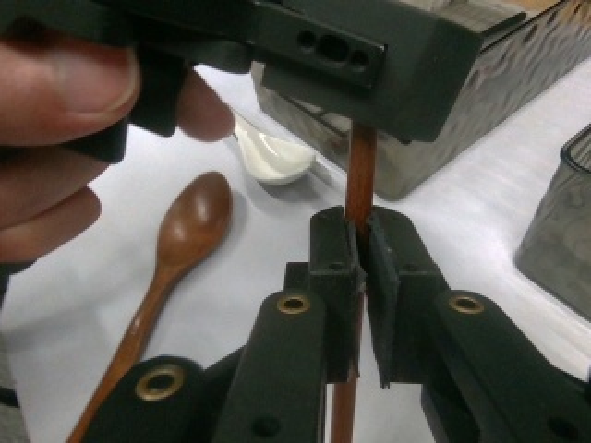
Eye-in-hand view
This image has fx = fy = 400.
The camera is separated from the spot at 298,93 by 0.086 m.
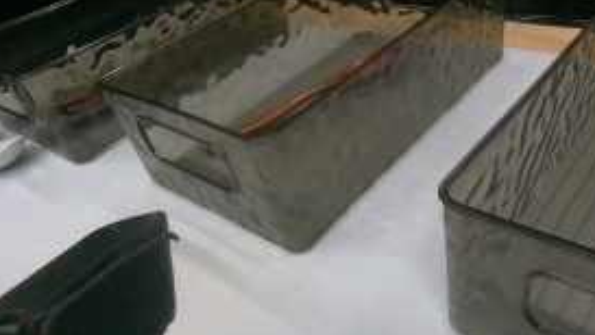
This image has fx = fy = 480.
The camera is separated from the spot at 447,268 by 0.173 m.
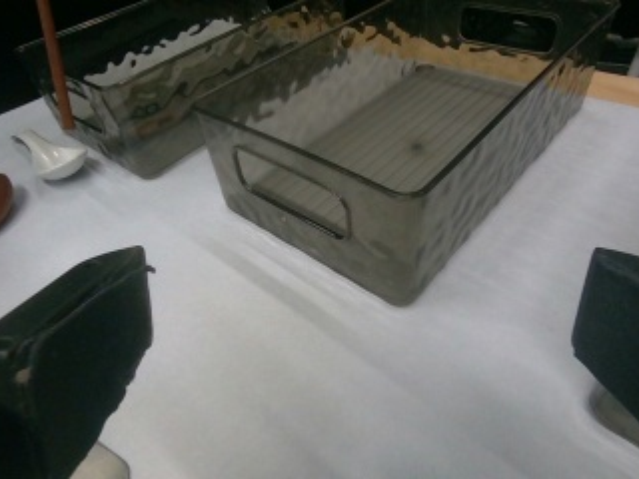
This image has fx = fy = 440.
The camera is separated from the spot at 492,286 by 0.231 m.
